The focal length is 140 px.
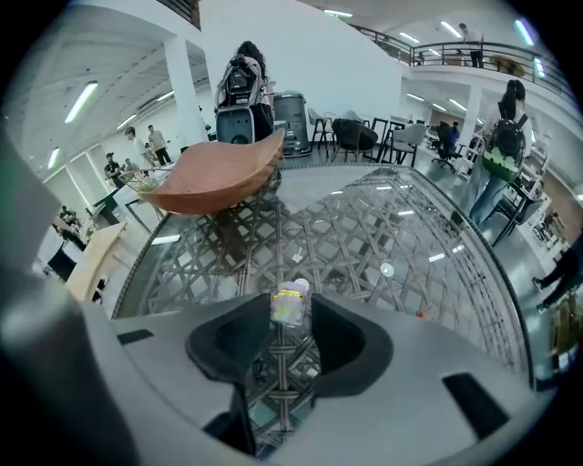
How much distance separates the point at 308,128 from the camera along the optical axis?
7.442ft

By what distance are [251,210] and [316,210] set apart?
0.369 feet

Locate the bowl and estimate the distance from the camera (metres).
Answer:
[224, 177], 0.277 metres

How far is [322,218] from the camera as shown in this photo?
20.7 cm

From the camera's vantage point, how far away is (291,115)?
69.53 inches

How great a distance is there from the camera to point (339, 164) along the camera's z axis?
324mm

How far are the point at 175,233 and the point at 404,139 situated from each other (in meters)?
2.203

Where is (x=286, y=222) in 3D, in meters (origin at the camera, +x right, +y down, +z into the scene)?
(-0.005, -0.010, 0.210)

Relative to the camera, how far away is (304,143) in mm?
2126

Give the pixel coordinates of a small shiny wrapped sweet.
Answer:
(291, 303)

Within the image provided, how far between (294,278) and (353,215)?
0.135 m

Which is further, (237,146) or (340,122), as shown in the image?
(340,122)

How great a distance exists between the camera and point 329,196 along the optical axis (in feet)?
0.794

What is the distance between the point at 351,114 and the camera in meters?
2.219

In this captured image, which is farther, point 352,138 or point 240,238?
point 352,138

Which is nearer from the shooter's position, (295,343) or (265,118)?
(295,343)

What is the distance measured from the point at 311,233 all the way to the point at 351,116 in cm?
338.1

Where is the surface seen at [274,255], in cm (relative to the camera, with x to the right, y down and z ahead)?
(-1.9, 3.3, 17.3)

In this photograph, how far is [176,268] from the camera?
0.556ft
